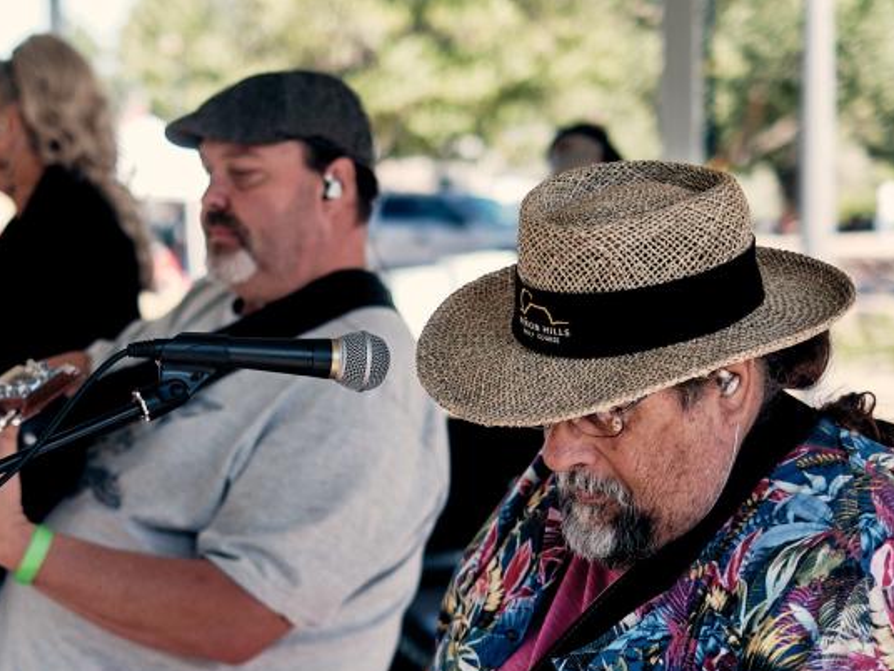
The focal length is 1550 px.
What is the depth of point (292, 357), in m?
1.568
